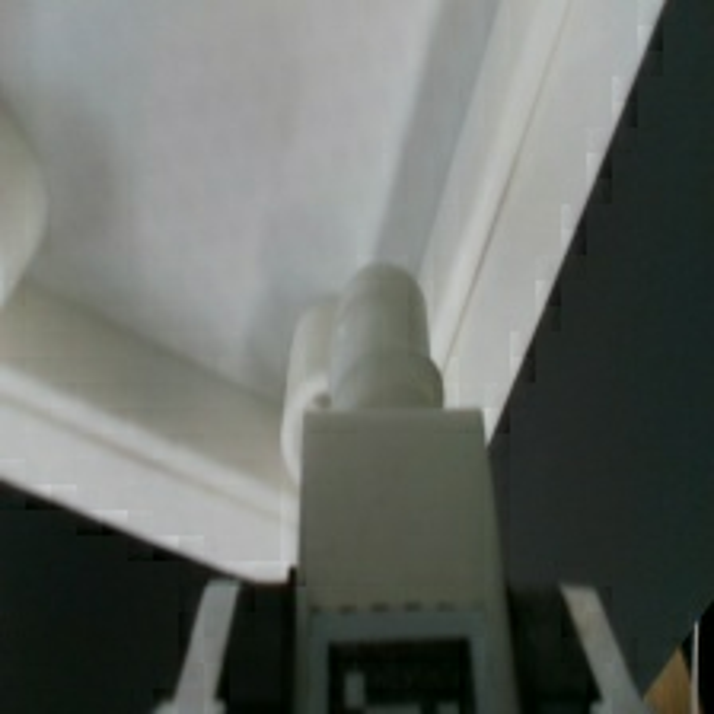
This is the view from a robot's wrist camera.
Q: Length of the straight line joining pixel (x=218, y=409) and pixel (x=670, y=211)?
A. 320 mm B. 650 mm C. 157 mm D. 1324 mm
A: C
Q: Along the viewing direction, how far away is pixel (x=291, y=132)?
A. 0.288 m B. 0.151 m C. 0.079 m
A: B
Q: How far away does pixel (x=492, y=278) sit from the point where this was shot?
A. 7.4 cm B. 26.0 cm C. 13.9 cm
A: C
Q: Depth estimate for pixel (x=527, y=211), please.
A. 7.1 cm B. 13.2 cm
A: B
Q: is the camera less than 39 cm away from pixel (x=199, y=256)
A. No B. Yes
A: B
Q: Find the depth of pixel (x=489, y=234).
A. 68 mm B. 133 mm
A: B
